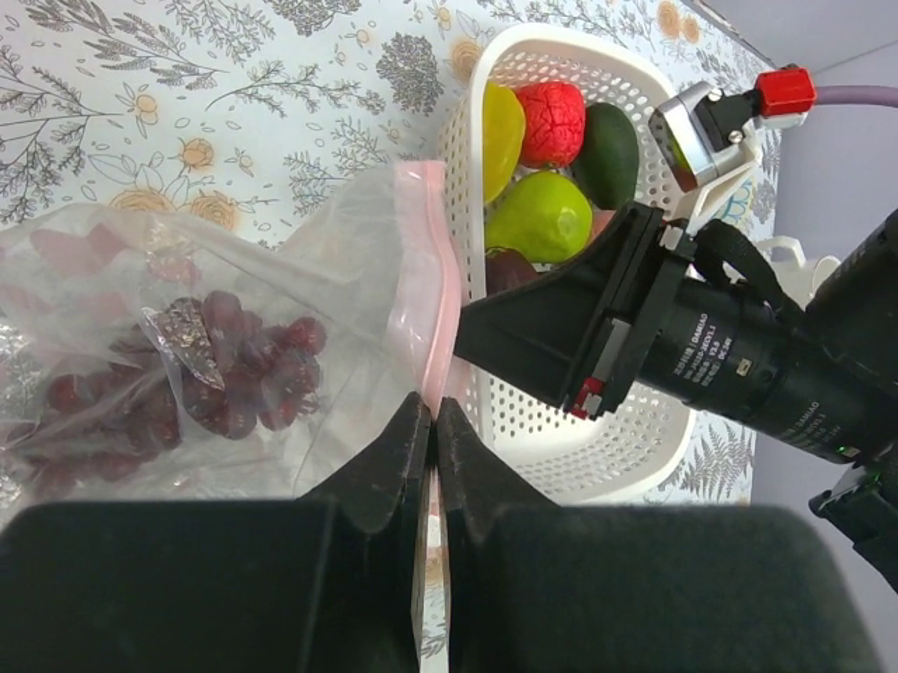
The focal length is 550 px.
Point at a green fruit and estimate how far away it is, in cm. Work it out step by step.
Position in the image: (543, 218)
Opposite edges: (501, 203), (588, 233)
Size in pixels = √((588 − 501)² + (233 − 203)²) = 92 px
Physical size ≈ 7.3 cm
Distance = focal length × physical size / size in pixels = 550 × 7.3 / 92 = 43.6 cm
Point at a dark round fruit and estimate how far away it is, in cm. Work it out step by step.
Position in the image: (306, 332)
Opposite edges: (290, 325), (324, 342)
Size in pixels = √((324 − 290)² + (342 − 325)²) = 38 px
Physical size ≈ 2.2 cm
Distance = focal length × physical size / size in pixels = 550 × 2.2 / 38 = 31.8 cm
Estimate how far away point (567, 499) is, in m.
0.42
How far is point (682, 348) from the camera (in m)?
0.24
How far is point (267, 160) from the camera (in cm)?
36.7
